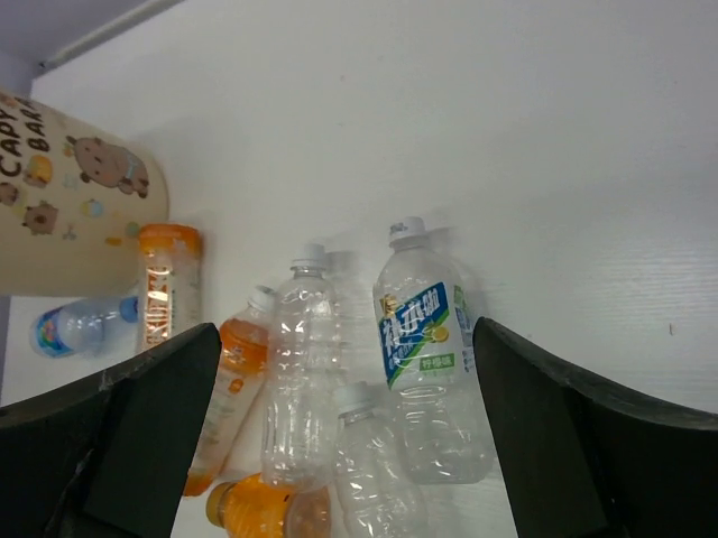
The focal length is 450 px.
At what distance from the camera does the surface at [60, 348] appear? Round it. Answer in a sentence.
In this image, the depth of the surface at [60, 348] is roughly 0.55 m.

how far away is the surface at [158, 230] from the camera in this shot
Round it. Answer in a sentence.
The surface at [158, 230] appears at a camera distance of 0.48 m.

Can you tell me which is farther away, the surface at [119, 517] or the surface at [158, 158]? Answer in a sentence.
Looking at the surface at [119, 517] and the surface at [158, 158], the one further back is the surface at [158, 158].

From where this photo was taken, how far away is the surface at [441, 331]? Round it. Answer in a sentence.
The z-distance from the camera to the surface at [441, 331] is 0.31 m.

Please tell me the depth of the surface at [688, 35] as seen from the camera. Round it. Answer in a sentence.
The camera depth at the surface at [688, 35] is 0.32 m.

